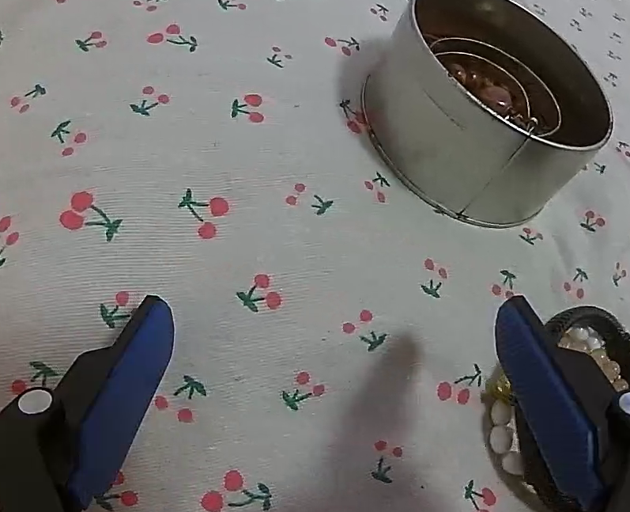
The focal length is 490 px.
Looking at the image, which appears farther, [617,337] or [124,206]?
[617,337]

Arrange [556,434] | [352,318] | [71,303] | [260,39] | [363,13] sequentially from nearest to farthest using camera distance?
[556,434], [71,303], [352,318], [260,39], [363,13]

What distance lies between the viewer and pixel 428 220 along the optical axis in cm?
17.3

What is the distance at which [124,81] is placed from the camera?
6.06 inches

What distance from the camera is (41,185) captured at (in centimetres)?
13.3

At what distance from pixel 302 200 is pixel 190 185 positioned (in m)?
0.037

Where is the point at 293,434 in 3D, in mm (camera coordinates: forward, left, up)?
(130, 6, -50)

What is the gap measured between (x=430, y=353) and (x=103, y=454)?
0.105 metres

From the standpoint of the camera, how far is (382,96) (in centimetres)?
17.9

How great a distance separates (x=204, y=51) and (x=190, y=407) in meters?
0.127

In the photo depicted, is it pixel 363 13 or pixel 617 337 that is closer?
pixel 617 337

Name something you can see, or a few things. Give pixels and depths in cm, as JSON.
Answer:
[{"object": "bed sheet", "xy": [98, 134], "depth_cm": 14.4}]

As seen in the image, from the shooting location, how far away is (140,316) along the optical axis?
11.0 centimetres

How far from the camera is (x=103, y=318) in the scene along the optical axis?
4.96 inches

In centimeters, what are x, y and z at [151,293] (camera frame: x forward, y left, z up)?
(13.2, 4.6, -1.1)

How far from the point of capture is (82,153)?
140 millimetres

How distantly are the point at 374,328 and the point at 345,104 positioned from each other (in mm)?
90

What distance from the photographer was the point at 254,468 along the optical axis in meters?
0.124
